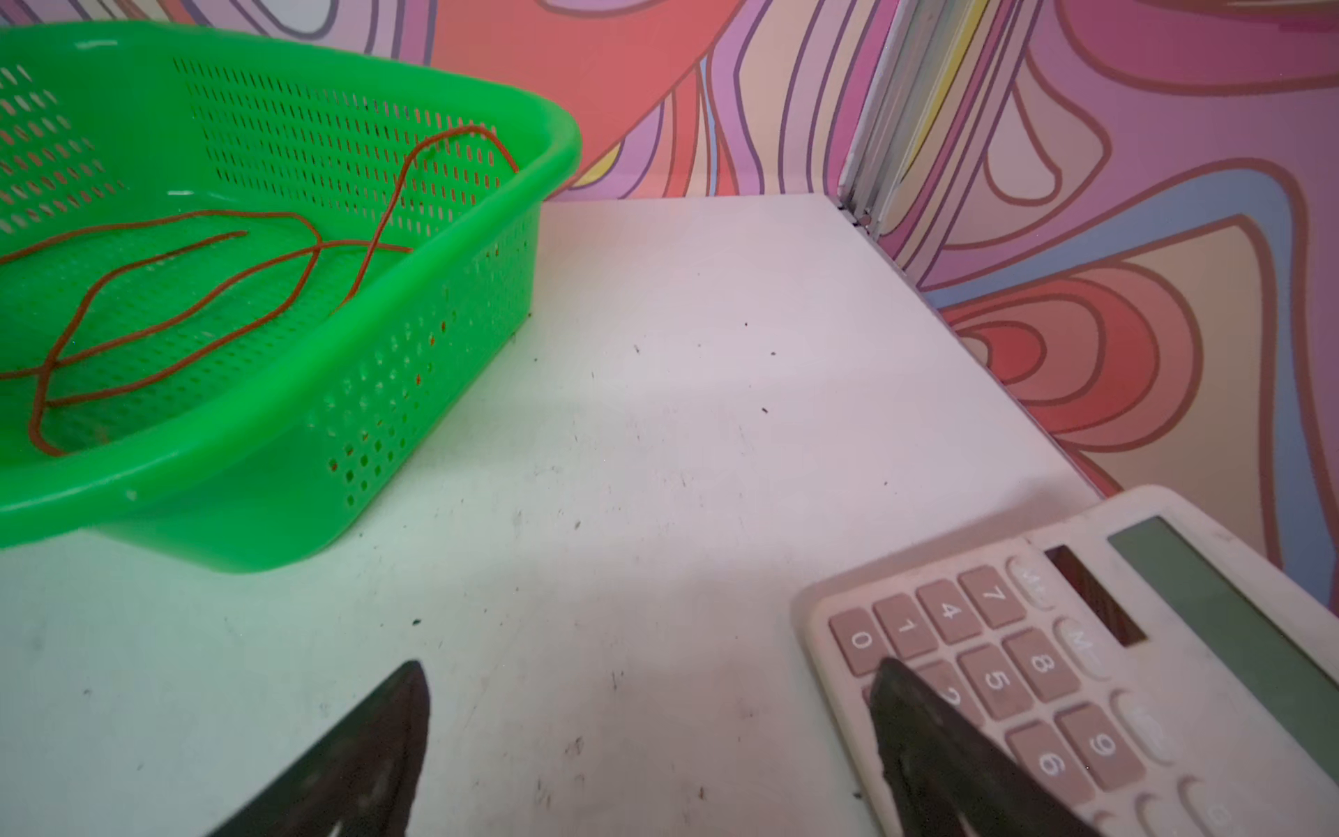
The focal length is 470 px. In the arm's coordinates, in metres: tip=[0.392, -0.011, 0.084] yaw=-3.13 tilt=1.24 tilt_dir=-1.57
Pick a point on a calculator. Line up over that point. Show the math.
Calculator: pixel (1127, 649)
Where the gripper would land: (629, 763)
Gap right in the picture: about 0.161 m
Gap up in the picture: about 0.024 m
Picture right, in the arm's axes = (cos(yaw), sin(yaw)) = (cos(-3.13), sin(-3.13)) = (-1.000, -0.012)
Picture up, in the arm's axes = (-sin(yaw), cos(yaw)) = (0.012, -1.000)
Move = gap right * picture right + gap up * picture up = 0.161 * (-1.000, -0.012) + 0.024 * (0.012, -1.000) = (-0.161, -0.026) m
Goal = tip + move = (0.392, -0.011) + (-0.161, -0.026) = (0.231, -0.037) m
Distance to move = sqrt((-0.161)^2 + (-0.026)^2) = 0.163 m
Lined up before the move (within 0.02 m)? 0.163 >= 0.02, so no
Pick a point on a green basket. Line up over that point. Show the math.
Green basket: pixel (197, 109)
Where the gripper would land: (629, 763)
Gap right in the picture: about -0.298 m
Gap up in the picture: about 0.335 m
Picture right, in the arm's axes = (cos(yaw), sin(yaw)) = (cos(-3.13), sin(-3.13)) = (-1.000, -0.012)
Picture up, in the arm's axes = (-sin(yaw), cos(yaw)) = (0.012, -1.000)
Move = gap right * picture right + gap up * picture up = -0.298 * (-1.000, -0.012) + 0.335 * (0.012, -1.000) = (0.302, -0.331) m
Goal = tip + move = (0.392, -0.011) + (0.302, -0.331) = (0.694, -0.342) m
Distance to move = sqrt(0.302^2 + (-0.331)^2) = 0.448 m
Lined up before the move (within 0.02 m)? 0.448 >= 0.02, so no
